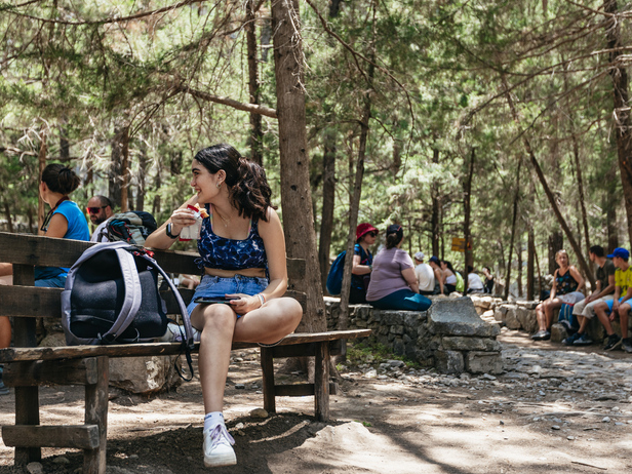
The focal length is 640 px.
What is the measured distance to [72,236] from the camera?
4721mm

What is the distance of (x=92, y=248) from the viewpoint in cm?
297

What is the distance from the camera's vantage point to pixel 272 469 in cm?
340

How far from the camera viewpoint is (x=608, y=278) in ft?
33.5

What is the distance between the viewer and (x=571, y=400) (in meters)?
6.14

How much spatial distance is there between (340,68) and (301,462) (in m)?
5.10

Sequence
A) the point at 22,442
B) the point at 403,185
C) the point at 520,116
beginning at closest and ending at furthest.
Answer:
the point at 22,442, the point at 520,116, the point at 403,185

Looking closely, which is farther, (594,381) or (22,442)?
(594,381)

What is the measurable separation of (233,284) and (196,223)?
39 centimetres

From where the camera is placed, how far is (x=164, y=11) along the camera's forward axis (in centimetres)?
664

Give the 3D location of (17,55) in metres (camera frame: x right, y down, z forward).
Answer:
(-3.35, -2.04, 7.10)

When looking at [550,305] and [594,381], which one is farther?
[550,305]

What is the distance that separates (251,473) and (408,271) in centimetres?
508

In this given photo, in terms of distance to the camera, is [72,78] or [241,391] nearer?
[241,391]

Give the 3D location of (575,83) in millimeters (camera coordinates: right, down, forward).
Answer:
(4959, -2940, 12498)

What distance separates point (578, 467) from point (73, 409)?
344 centimetres

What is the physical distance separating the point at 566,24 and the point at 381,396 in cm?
704

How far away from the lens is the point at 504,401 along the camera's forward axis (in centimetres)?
602

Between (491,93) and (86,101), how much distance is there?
7460 millimetres

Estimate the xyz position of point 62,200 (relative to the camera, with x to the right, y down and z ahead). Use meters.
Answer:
(-1.94, -0.28, 4.85)

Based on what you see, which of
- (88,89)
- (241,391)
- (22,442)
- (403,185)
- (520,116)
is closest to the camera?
(22,442)

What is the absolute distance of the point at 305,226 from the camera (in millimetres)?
6208

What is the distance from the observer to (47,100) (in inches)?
312
